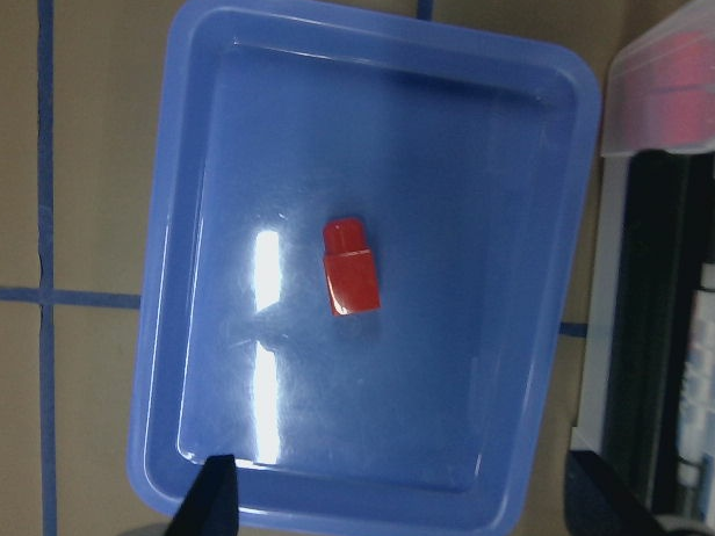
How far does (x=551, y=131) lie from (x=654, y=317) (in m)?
0.164

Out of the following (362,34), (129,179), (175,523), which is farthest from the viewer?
(129,179)

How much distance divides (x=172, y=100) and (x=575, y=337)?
0.308 m

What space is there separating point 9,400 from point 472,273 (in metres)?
0.333

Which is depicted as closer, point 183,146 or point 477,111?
point 183,146

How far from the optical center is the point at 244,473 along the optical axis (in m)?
0.377

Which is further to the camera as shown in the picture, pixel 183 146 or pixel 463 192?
pixel 463 192

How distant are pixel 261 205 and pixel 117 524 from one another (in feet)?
0.836

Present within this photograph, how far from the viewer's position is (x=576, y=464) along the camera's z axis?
0.452ft

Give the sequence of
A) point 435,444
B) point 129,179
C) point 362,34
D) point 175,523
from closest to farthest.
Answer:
1. point 175,523
2. point 362,34
3. point 129,179
4. point 435,444

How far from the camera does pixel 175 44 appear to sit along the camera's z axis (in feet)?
1.023

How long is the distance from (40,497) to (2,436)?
2.01 inches

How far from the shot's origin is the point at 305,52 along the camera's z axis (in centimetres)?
34.2

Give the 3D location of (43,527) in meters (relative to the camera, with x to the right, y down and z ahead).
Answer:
(-0.228, 0.188, 0.386)

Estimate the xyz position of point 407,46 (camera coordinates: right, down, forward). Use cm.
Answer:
(3.0, -13.4, 32.6)

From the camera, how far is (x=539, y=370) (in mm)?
352

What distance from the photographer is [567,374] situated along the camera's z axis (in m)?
0.385

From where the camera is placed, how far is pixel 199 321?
0.366m

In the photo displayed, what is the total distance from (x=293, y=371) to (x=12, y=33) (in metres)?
0.281

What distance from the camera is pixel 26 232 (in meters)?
0.354

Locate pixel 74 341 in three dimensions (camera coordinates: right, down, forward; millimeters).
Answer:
(-193, 50, 367)

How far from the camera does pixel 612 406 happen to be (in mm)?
236

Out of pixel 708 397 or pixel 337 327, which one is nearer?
pixel 708 397
